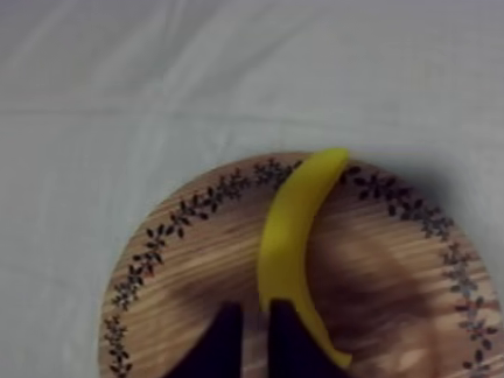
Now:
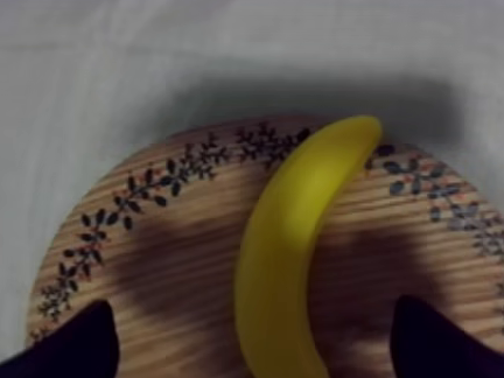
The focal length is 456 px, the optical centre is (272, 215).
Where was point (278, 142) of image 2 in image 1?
[282, 171]
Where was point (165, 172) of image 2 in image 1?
[206, 196]
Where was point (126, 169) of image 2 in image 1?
[178, 196]
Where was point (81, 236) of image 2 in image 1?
[146, 244]
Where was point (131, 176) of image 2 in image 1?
[182, 200]
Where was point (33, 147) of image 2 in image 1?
[105, 185]
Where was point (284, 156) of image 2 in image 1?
[285, 179]
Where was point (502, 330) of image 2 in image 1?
[451, 289]
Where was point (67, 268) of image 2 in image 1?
[135, 269]
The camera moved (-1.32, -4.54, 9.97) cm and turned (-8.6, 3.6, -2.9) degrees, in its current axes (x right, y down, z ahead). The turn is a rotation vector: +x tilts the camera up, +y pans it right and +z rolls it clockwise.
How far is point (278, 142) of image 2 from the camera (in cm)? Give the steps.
In image 1: (282, 171)
Lens distortion: small
Corrected for the turn = (282, 171) rotated by (8.6, -3.6, 2.9) degrees = (257, 100)
Shift in y = 100 − 142 = -42 px
Pixels from centre = 100 − 215 = -115 px
Depth = (focal length × move down − pixels from centre × move ahead) ÷ shift = (456 × (-4.54) − (-115) × 9.97) ÷ (-42) = (-2070.24 − (-1146.55)) ÷ (-42) = -923.69 ÷ (-42) = 22.0 cm
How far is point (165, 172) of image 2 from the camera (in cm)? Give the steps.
In image 1: (206, 196)
Lens distortion: small
Corrected for the turn = (206, 196) rotated by (8.6, -3.6, 2.9) degrees = (178, 122)
Shift in y = 122 − 172 = -50 px
Pixels from centre = 122 − 215 = -93 px
Depth = (focal length × move down − pixels from centre × move ahead) ÷ shift = (456 × (-4.54) − (-93) × 9.97) ÷ (-50) = (-2070.24 − (-927.21)) ÷ (-50) = -1143.03 ÷ (-50) = 22.9 cm
